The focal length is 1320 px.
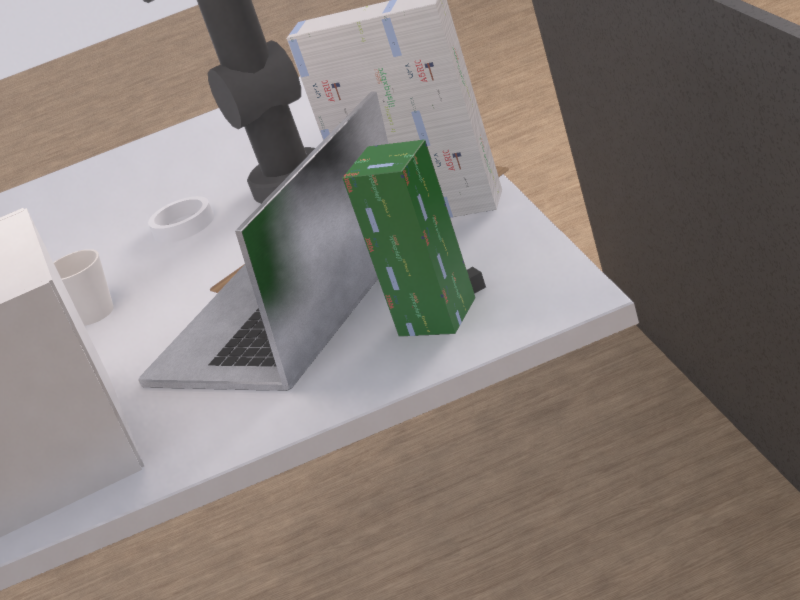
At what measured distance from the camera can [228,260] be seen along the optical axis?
1817 mm

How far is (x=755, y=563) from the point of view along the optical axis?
79.23 inches

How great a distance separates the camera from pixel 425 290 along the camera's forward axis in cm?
144.9

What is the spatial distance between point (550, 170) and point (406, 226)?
80.66 inches

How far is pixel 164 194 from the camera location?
2104mm

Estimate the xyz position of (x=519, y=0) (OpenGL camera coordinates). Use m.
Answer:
(0.421, 1.056, -4.663)

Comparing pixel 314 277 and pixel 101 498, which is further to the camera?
pixel 314 277

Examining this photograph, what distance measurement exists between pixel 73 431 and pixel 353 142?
0.465 meters

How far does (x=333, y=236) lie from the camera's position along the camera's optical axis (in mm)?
1528

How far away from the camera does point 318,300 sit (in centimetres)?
150.8

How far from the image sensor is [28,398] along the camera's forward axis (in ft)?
4.422

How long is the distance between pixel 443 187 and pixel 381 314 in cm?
22.9

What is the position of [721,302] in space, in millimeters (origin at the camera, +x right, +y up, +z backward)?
(515, -4, -2117)

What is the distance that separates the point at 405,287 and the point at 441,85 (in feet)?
0.996

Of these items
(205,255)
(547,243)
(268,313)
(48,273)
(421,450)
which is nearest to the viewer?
(48,273)

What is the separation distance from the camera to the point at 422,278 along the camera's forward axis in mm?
1442

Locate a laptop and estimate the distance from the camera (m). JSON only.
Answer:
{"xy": [287, 275], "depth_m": 1.446}

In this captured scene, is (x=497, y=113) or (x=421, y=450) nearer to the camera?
(x=421, y=450)
